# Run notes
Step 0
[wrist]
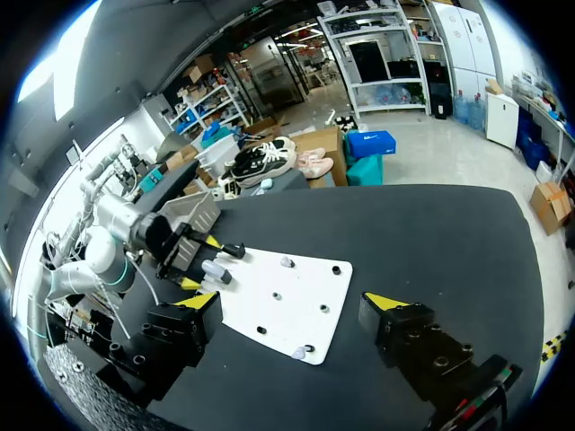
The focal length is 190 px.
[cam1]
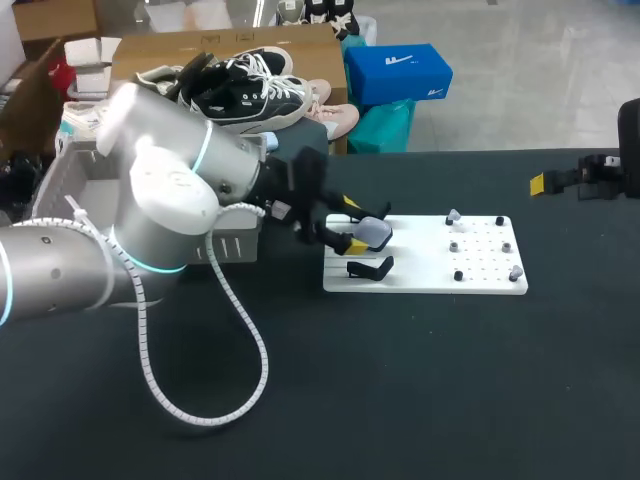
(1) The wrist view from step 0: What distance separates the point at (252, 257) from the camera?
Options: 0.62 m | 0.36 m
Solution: 0.36 m
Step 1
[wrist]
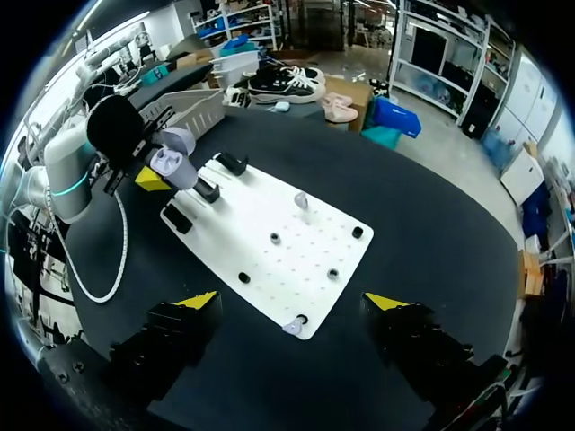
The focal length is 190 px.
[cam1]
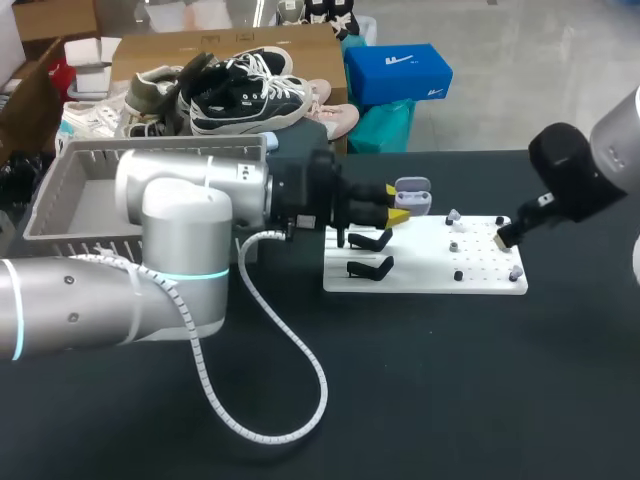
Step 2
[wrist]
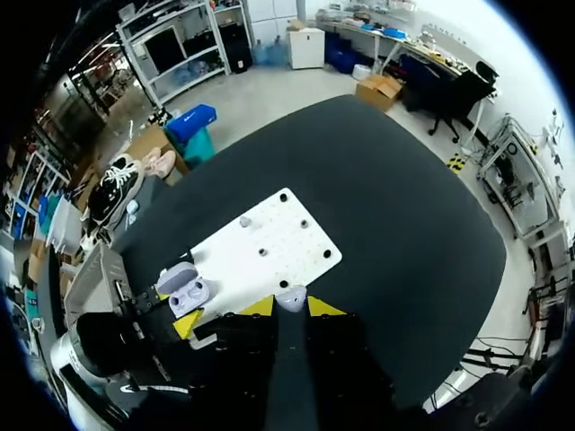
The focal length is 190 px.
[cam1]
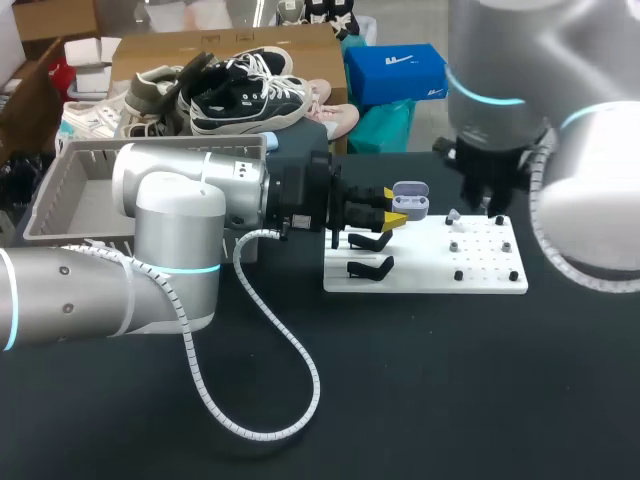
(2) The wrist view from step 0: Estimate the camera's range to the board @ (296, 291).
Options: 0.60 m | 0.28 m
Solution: 0.28 m
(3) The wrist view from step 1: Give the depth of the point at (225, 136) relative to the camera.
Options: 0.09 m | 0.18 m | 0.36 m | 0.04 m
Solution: 0.36 m
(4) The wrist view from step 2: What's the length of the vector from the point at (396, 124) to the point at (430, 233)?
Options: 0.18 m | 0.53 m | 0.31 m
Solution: 0.31 m
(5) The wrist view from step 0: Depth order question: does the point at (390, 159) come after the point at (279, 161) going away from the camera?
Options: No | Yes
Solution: Yes
